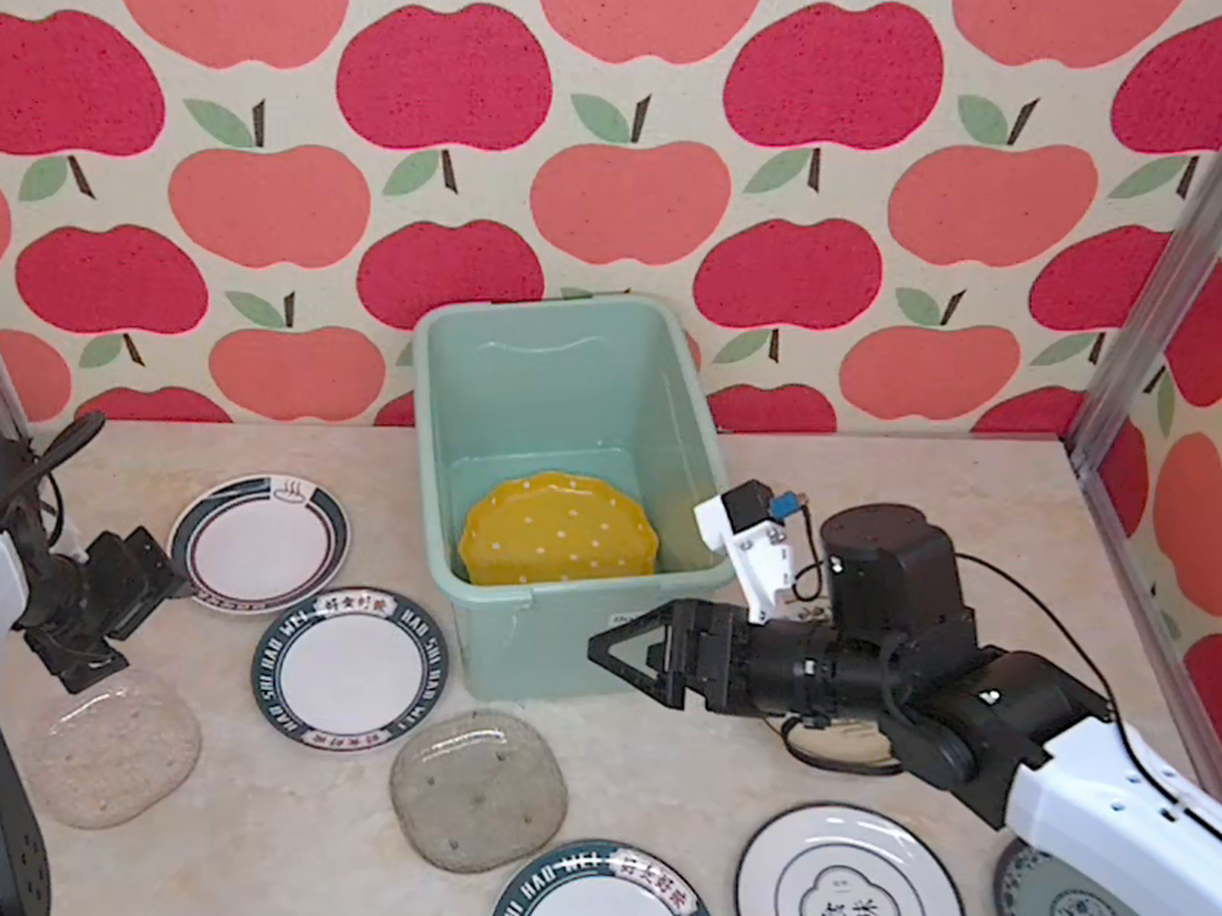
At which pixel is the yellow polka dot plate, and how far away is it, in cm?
(531, 531), 114.1 cm
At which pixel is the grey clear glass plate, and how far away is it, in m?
(475, 789), 0.974 m
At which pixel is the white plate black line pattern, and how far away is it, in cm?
(849, 912), 89.5 cm
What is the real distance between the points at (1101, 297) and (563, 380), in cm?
54.8
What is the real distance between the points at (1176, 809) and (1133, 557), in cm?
78.7
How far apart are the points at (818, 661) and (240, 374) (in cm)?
75.9
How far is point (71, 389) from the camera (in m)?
1.232
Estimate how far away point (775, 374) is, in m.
1.210
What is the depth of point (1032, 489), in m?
1.191
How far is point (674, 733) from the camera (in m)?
1.005
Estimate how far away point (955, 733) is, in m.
0.570
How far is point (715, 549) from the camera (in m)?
0.718
